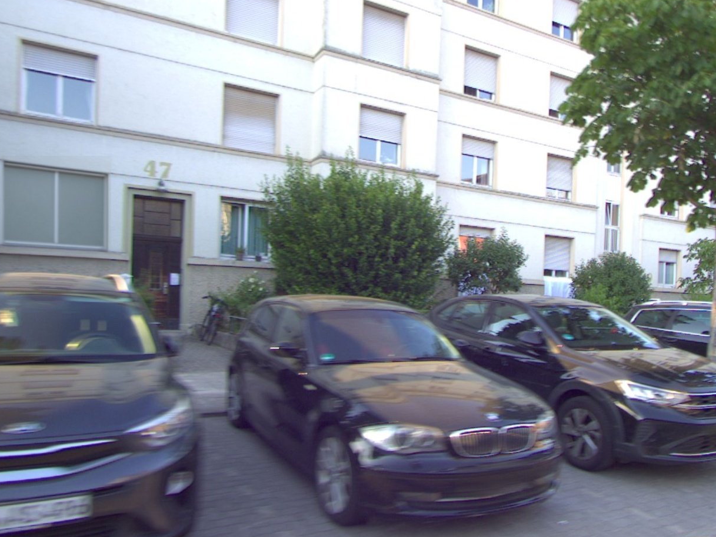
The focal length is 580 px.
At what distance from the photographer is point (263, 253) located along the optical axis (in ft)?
56.2

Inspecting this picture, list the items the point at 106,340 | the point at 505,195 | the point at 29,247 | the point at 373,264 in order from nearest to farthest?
the point at 106,340
the point at 373,264
the point at 29,247
the point at 505,195

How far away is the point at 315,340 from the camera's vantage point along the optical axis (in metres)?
5.47

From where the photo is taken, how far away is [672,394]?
4.66m

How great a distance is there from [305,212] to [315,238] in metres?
0.74

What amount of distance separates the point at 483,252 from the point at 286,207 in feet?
22.6

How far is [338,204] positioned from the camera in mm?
13708

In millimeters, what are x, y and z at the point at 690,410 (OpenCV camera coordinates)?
(2802, 1144, 4705)

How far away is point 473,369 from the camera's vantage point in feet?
14.0

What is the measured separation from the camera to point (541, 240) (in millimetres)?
22382

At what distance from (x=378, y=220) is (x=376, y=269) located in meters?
1.15

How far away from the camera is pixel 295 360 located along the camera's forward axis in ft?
15.2

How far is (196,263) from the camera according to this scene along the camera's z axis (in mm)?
15980

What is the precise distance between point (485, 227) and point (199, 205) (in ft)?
33.7

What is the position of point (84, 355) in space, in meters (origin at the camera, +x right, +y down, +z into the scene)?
(-1.66, 0.51, 3.57)

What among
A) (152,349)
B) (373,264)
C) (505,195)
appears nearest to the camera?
(152,349)

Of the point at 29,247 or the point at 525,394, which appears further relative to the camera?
the point at 29,247

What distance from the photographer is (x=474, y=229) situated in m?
20.8

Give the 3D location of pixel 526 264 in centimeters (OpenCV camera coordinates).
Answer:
(637, -13, 2173)

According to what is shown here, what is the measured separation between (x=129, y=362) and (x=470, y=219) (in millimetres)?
18008

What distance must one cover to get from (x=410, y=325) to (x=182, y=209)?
474 inches

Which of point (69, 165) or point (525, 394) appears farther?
point (69, 165)

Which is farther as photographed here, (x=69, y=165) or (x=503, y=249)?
(x=503, y=249)
